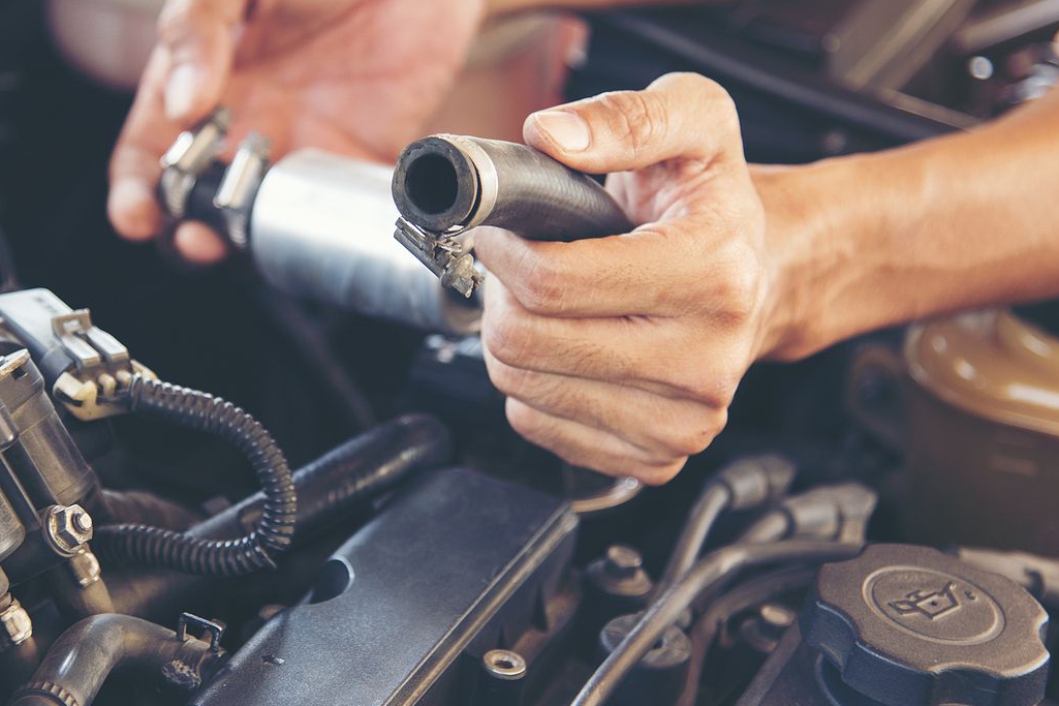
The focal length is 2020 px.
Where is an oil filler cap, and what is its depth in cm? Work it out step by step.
Location: (930, 633)
Endpoints: (811, 596), (1046, 666)
Apparent span = √((1046 - 811)² + (666 - 596)²) = 245 px
Real span ≈ 6.1 cm
Distance = focal length · real span / apparent span = 2020 · 6.1 / 245 = 50.3 cm
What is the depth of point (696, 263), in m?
0.550
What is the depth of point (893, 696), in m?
0.498
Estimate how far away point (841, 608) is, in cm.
51.3
